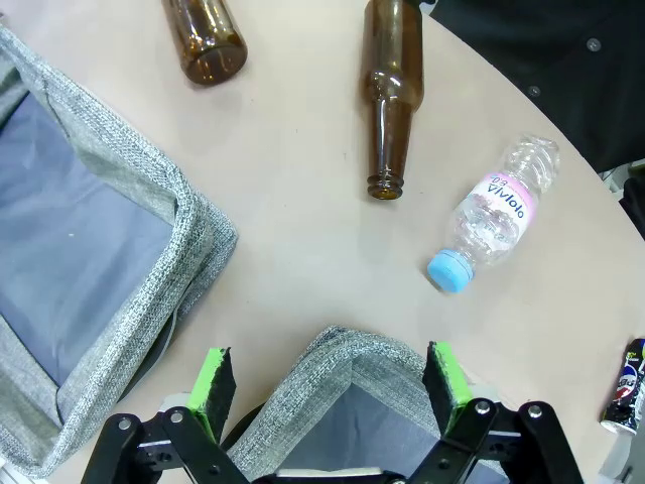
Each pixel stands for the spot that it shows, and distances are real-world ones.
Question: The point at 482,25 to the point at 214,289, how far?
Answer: 40.0 centimeters

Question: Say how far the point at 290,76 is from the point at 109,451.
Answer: 30.1 centimeters

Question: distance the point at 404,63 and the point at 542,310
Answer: 25.4 centimeters

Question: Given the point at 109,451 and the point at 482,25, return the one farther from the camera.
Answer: the point at 482,25

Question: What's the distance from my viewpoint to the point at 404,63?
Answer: 25.9 centimeters

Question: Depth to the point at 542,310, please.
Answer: 29.8 centimeters

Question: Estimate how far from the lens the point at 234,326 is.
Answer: 25.4 centimeters

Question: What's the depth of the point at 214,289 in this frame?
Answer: 25.6 centimeters

